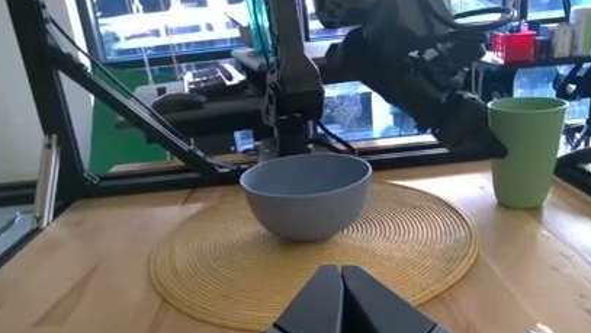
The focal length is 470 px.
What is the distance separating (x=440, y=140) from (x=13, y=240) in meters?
0.551

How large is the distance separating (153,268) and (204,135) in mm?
566

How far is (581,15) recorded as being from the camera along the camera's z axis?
2228 mm

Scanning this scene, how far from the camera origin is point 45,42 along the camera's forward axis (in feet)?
2.232

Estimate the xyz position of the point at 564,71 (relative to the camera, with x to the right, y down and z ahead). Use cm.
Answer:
(165.4, -57.8, 292.2)

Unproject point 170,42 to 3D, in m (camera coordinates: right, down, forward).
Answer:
(-0.884, -0.869, 3.425)

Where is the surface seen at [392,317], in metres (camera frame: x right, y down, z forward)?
(0.016, 0.025, 0.076)

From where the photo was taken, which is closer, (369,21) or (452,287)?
(452,287)

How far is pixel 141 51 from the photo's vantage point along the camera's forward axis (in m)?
3.442

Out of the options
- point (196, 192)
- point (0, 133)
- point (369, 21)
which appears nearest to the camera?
point (369, 21)

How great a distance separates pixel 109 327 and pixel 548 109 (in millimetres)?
497

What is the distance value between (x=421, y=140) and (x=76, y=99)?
2.047 ft

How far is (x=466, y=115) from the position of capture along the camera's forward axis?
484 mm

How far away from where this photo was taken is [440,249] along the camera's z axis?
481 millimetres

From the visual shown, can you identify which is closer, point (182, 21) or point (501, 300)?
point (501, 300)

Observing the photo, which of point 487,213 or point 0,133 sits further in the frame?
point 0,133

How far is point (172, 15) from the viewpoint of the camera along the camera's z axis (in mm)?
3377

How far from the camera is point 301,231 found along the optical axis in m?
0.483

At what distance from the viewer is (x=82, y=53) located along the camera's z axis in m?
0.732

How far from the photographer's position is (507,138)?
21.38 inches

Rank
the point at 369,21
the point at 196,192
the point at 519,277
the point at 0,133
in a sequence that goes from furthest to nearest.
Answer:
the point at 0,133, the point at 196,192, the point at 369,21, the point at 519,277

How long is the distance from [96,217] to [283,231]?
12.80 inches

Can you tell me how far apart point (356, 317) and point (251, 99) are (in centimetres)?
102.4
